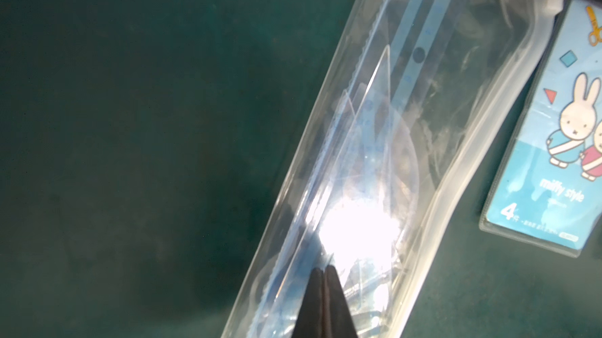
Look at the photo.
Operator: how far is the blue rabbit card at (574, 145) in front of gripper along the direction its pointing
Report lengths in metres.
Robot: 0.05 m.
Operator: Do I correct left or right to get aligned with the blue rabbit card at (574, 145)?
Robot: Right.
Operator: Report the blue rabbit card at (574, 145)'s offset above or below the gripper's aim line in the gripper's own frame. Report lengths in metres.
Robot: 0.04 m up.
